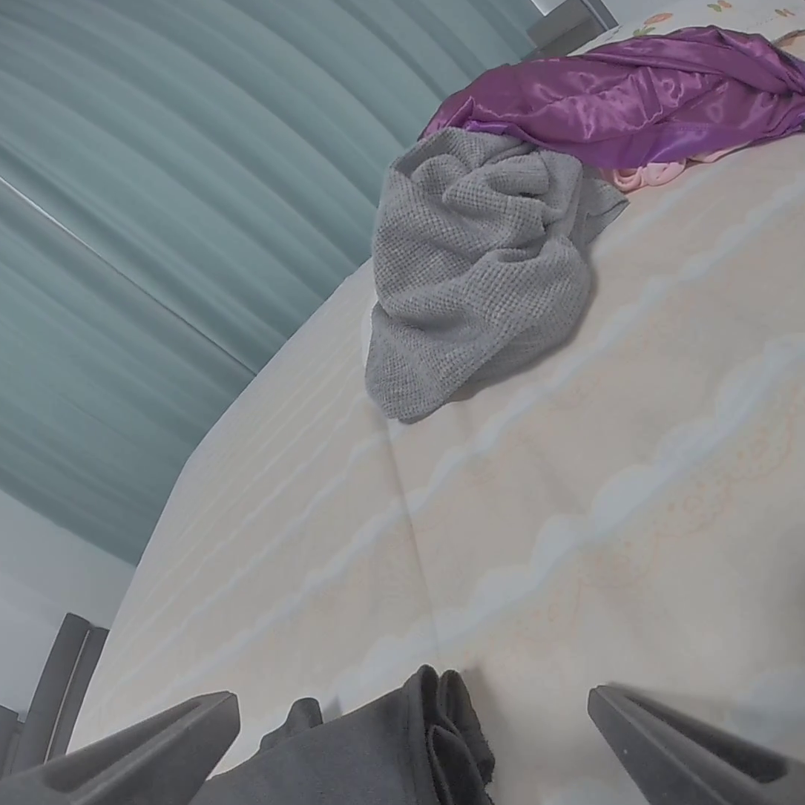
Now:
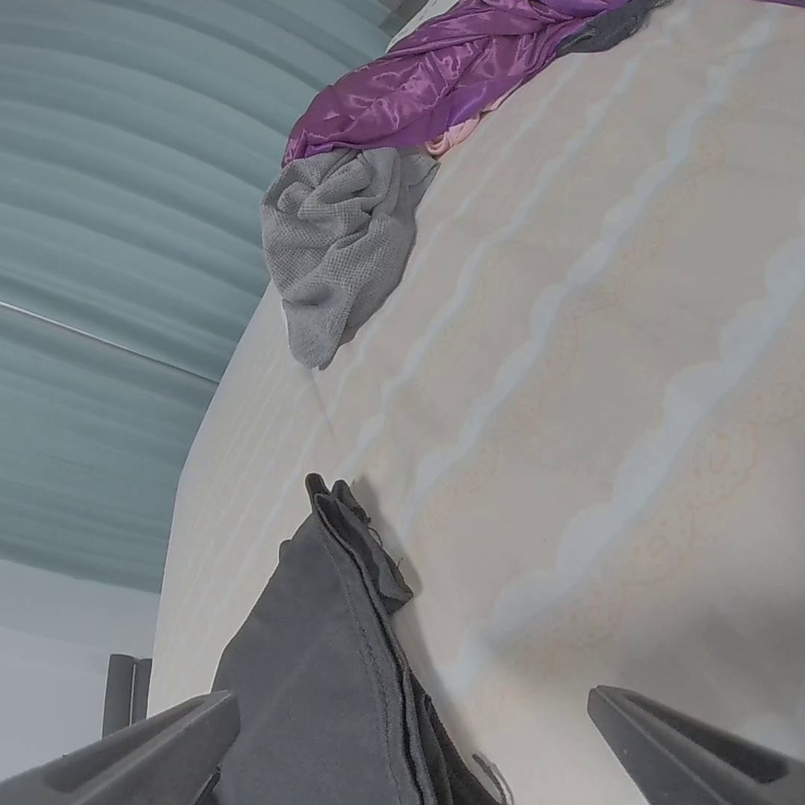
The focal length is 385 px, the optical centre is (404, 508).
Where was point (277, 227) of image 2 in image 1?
[405, 203]
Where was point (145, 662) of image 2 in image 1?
[101, 631]
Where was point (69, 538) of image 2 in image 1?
[61, 484]
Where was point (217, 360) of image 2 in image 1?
[262, 351]
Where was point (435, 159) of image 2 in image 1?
[622, 194]
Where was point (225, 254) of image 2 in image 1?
[301, 245]
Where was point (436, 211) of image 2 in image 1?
[637, 261]
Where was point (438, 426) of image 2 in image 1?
[681, 678]
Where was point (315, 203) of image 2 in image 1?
[479, 186]
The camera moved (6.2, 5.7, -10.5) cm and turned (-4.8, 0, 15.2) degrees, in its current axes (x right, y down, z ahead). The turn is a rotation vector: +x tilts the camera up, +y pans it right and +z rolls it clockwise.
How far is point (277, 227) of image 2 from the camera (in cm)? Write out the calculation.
Match in image 1: (405, 203)
Lens distortion: too large to triangulate
Estimated depth ≈ 27.4 cm
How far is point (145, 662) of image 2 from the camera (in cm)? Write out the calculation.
Match in image 1: (101, 631)
Lens distortion: too large to triangulate
Estimated depth ≈ 203.6 cm
